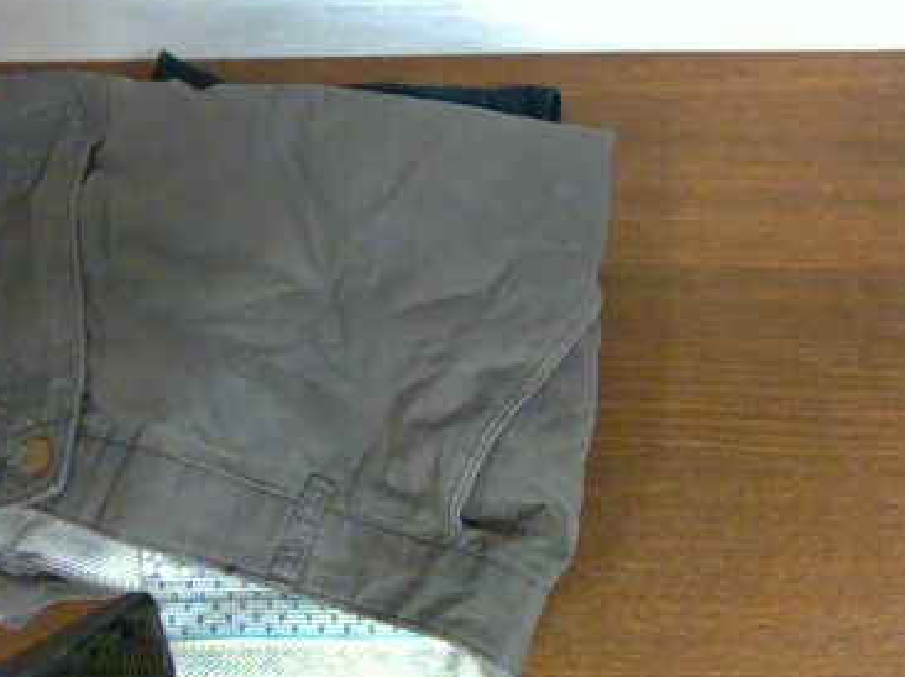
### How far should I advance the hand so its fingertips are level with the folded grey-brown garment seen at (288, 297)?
255 millimetres

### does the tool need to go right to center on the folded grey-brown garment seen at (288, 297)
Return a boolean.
false

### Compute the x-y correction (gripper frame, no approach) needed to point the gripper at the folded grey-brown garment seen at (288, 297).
left by 121 millimetres; down by 61 millimetres

